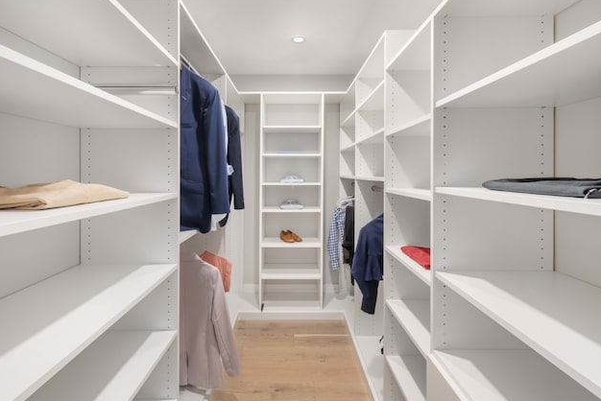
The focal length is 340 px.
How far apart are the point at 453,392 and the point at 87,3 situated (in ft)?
5.00

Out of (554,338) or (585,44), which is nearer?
(585,44)

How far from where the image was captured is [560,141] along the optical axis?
118 centimetres

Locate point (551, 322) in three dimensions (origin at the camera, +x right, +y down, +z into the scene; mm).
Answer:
(610, 297, 839)

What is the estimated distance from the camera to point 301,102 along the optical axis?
3742mm

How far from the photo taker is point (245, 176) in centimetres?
389

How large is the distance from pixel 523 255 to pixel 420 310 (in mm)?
685

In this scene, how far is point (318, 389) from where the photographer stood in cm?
228

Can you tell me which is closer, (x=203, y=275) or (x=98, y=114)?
(x=98, y=114)

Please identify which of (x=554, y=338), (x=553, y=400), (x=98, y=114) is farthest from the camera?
(x=98, y=114)

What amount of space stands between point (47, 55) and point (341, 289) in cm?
336

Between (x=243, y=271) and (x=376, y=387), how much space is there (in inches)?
83.2

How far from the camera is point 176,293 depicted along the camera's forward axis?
5.00ft

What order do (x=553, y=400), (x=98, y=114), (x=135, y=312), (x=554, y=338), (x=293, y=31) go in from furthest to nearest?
(x=293, y=31)
(x=135, y=312)
(x=98, y=114)
(x=553, y=400)
(x=554, y=338)

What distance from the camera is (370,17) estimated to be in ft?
8.17

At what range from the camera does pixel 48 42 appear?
3.94ft

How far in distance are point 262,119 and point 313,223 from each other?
1.28 metres

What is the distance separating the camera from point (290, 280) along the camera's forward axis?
3900 millimetres

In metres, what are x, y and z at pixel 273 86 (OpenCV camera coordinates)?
(-0.30, -1.24, 3.76)

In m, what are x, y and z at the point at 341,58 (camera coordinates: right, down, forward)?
(0.39, -1.36, 3.30)

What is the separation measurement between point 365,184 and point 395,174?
86cm

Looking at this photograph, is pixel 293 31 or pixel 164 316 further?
pixel 293 31

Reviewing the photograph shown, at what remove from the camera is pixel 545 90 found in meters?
0.99
